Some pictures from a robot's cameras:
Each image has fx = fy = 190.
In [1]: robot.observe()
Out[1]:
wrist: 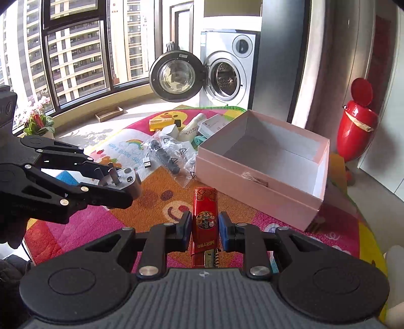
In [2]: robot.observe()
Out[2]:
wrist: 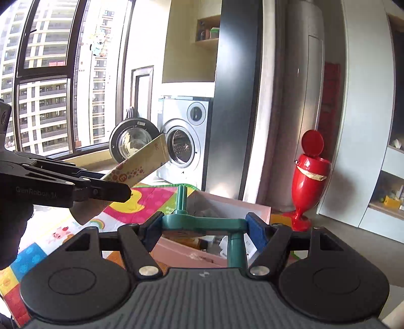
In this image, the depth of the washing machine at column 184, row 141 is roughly 5.6 ft.
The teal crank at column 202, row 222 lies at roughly 0.4 ft from the camera.
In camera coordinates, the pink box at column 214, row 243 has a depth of 1.2 ft.
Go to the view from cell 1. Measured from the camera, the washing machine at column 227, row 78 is 5.0 ft away.
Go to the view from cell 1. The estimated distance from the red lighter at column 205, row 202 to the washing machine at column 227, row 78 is 5.4 ft.
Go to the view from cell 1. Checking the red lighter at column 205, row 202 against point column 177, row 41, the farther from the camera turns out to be point column 177, row 41.
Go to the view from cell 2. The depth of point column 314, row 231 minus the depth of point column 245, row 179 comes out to -4.2 ft.
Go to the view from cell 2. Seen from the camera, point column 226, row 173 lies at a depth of 4.7 ft.
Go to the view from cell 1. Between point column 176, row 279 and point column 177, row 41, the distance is 7.4 ft.
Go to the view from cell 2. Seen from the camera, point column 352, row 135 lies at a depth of 3.7 ft.
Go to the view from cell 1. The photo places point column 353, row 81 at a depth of 2.8 ft.
